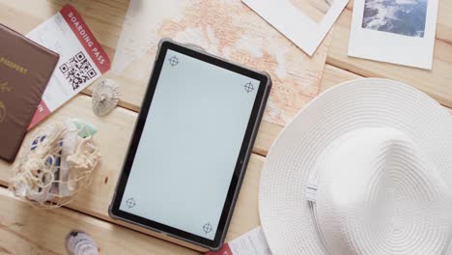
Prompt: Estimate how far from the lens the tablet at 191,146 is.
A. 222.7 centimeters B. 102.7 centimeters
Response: B

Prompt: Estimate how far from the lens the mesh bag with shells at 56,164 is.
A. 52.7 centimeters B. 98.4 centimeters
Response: B

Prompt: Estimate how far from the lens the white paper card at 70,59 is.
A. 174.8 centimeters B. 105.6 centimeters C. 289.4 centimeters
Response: B

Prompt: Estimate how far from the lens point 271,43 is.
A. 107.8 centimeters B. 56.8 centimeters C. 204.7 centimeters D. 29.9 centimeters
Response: A

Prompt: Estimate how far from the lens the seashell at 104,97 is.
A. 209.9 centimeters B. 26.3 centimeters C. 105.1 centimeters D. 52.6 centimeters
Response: C

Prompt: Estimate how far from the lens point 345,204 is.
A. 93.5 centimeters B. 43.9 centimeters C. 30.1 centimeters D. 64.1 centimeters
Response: A

